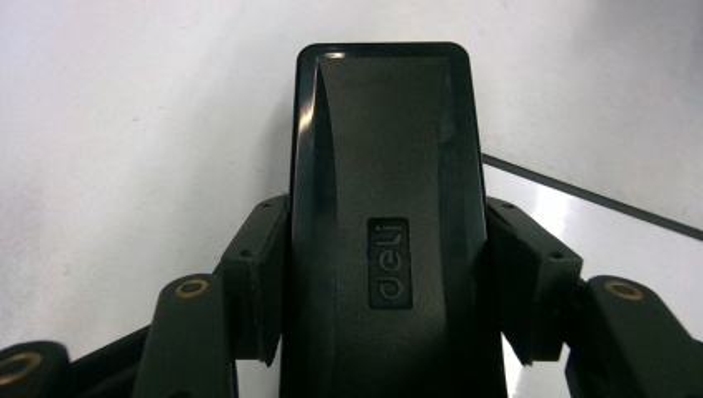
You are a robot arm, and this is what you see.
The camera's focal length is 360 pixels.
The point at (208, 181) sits 0.13 m from the camera.
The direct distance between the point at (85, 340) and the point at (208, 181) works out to 0.06 m.
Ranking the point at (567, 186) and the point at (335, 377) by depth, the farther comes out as the point at (567, 186).
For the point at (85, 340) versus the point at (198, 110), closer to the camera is the point at (85, 340).
